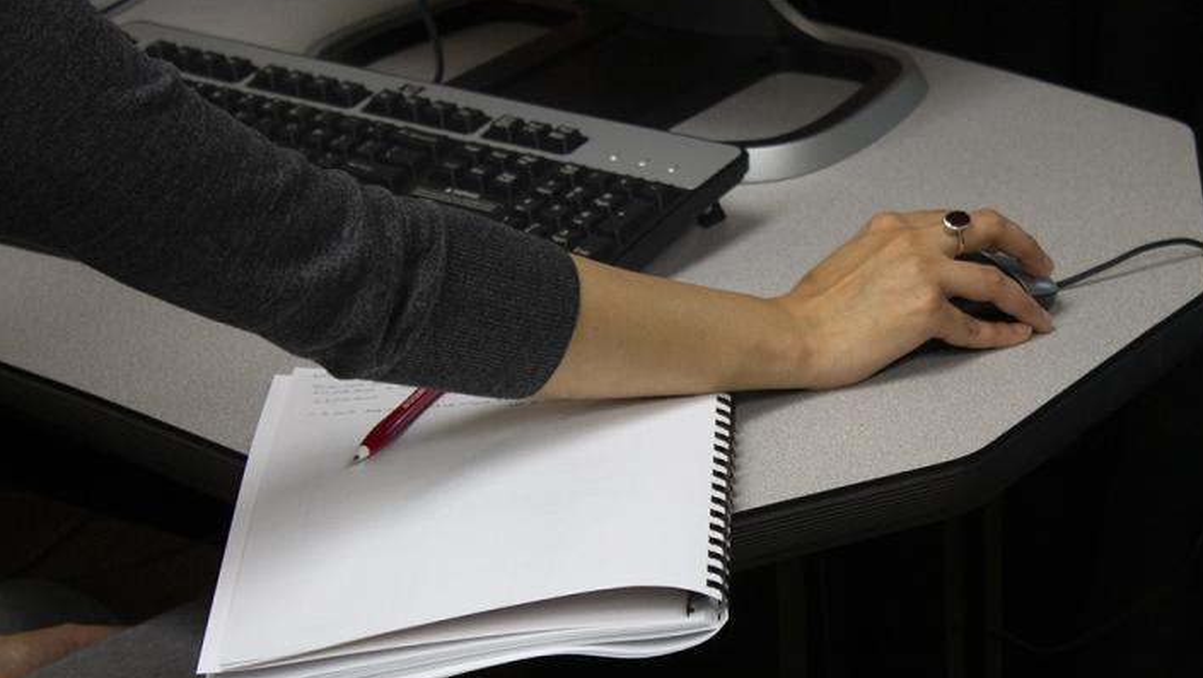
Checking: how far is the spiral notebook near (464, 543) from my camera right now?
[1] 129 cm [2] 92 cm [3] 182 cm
[1] 129 cm
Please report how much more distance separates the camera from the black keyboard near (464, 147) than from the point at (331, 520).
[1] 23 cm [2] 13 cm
[1] 23 cm
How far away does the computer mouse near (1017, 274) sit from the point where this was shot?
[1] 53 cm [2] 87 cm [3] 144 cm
[3] 144 cm
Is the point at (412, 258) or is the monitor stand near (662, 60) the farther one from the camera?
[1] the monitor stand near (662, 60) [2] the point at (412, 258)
[1] the monitor stand near (662, 60)
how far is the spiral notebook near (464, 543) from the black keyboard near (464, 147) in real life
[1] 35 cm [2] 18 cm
[1] 35 cm
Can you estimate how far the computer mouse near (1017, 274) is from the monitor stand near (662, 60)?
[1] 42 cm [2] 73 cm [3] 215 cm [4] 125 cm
[1] 42 cm
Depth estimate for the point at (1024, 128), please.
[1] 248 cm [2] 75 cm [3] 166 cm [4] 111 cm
[3] 166 cm
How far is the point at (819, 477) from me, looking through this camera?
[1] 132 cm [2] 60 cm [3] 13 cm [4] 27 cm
[1] 132 cm
